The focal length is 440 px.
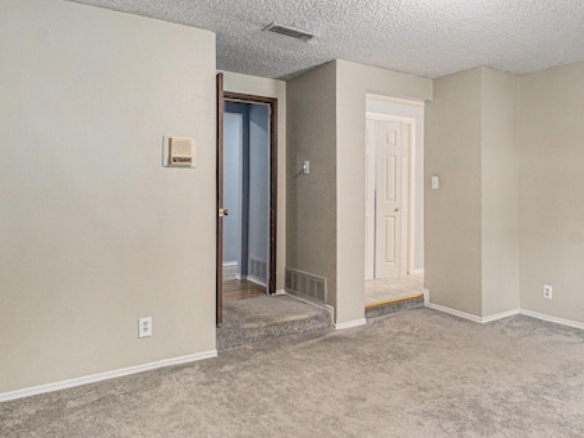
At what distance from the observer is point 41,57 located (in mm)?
2819

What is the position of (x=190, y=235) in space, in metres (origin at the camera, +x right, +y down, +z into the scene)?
(-0.73, 0.11, 3.34)

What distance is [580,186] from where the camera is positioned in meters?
3.77

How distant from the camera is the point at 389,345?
11.7 ft

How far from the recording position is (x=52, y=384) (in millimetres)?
2936

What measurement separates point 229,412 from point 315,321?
1.54 metres

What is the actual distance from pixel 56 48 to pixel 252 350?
2.48 m

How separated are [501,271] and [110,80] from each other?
377 centimetres

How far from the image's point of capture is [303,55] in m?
3.82

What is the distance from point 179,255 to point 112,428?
1178 mm

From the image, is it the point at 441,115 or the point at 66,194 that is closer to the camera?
the point at 66,194

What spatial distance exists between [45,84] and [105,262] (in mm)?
1168

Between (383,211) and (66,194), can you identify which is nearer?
(66,194)

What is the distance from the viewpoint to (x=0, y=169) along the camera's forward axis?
9.06 ft

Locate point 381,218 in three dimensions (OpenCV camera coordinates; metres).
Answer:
(1.21, -0.01, 5.86)

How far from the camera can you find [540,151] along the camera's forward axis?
13.5 feet

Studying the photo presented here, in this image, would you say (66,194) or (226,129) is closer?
(66,194)

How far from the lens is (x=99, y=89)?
2.98 metres

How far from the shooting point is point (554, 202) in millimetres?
4009

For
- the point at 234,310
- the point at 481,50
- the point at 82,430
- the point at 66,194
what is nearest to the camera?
the point at 82,430

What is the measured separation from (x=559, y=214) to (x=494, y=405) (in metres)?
2.29

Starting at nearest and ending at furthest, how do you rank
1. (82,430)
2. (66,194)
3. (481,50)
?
(82,430) → (66,194) → (481,50)

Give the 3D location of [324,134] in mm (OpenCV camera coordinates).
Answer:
(314, -807, 4159)
